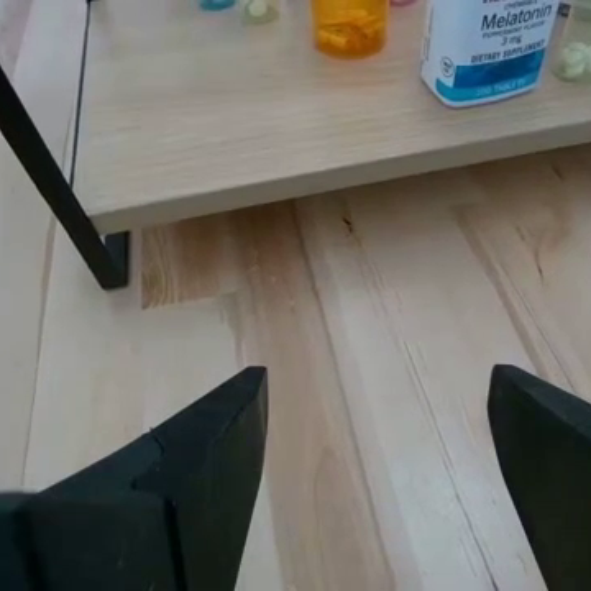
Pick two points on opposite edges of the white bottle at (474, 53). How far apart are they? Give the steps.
Actual size ≈ 5.3 cm
Edge pixels: (422, 53), (544, 53)
Apparent size = 544 - 422 = 122 px
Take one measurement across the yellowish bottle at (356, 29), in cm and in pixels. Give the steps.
Actual size ≈ 3.7 cm
Edge pixels: (314, 29), (386, 29)
Apparent size = 386 - 314 = 72 px
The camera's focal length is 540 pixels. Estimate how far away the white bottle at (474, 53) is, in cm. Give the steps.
Distance = focal length × actual size / apparent size = 540 × 5.3 / 122 = 23.5 cm
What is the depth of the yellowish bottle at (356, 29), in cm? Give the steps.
Distance = focal length × actual size / apparent size = 540 × 3.7 / 72 = 27.8 cm
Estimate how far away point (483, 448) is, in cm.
19.7
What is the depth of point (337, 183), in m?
0.232
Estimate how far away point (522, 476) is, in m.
0.091
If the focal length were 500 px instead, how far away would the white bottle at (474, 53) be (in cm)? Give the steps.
Distance = focal length × actual size / apparent size = 500 × 5.3 / 122 = 21.7 cm
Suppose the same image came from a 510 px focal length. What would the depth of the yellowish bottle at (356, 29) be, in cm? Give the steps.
Distance = focal length × actual size / apparent size = 510 × 3.7 / 72 = 26.2 cm
